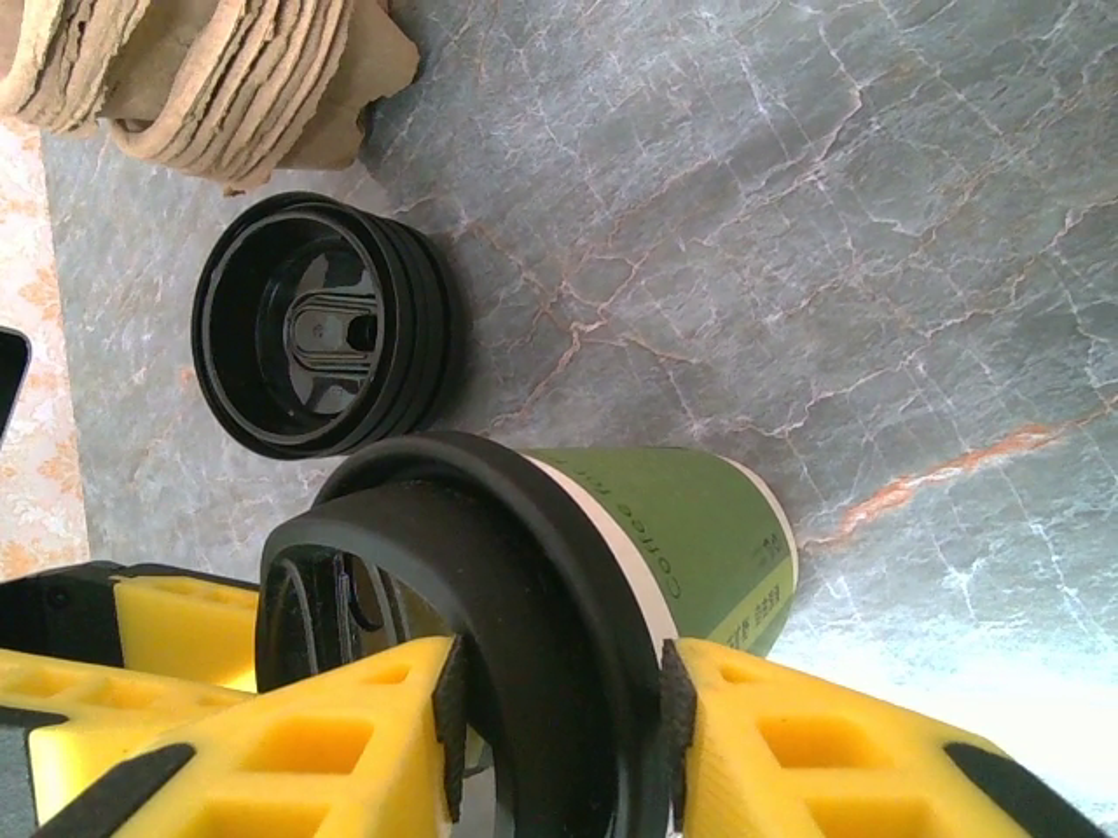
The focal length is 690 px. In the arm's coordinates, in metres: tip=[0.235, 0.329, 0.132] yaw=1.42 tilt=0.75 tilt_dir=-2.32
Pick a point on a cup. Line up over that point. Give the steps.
Cup: pixel (699, 524)
Spot straight below the gripper: (568, 670)
Gap right in the image ~ -0.008 m (as if seen from straight overhead; perspective puts the point's pixel right of the landing spot)
Gap up in the image ~ 0.009 m
Image right, in the arm's axes = (cos(yaw), sin(yaw)) = (cos(1.42), sin(1.42)) = (0.150, 0.989)
Image up, in the arm's axes = (-sin(yaw), cos(yaw)) = (-0.989, 0.150)
Move = gap right * image right + gap up * image up = -0.008 * (0.150, 0.989) + 0.009 * (-0.989, 0.150) = (-0.010, -0.007) m
New position = tip + move = (0.235, 0.329) + (-0.010, -0.007) = (0.225, 0.322) m
Length of the move = sqrt((-0.010)**2 + (-0.007)**2) = 0.012 m
Lined up before moving (within 0.02 m)? 0.012 < 0.02, so yes
